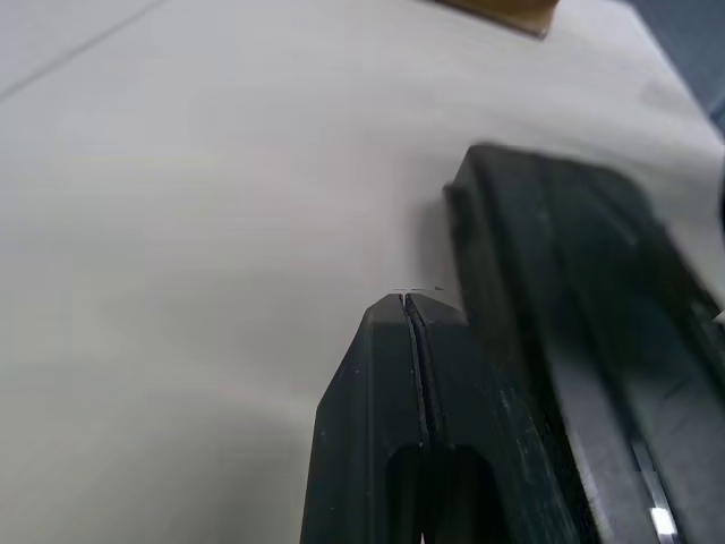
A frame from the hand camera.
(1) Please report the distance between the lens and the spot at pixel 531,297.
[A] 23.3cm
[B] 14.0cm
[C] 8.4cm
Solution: B
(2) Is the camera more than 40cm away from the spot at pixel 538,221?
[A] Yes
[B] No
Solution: B
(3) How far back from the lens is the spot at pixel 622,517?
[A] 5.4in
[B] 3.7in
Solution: B
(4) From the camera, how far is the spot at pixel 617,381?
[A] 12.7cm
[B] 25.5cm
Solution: A
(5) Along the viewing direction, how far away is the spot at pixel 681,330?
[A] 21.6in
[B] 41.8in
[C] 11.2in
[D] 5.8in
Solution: D
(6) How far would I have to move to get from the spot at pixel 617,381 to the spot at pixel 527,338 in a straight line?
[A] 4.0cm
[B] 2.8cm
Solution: B
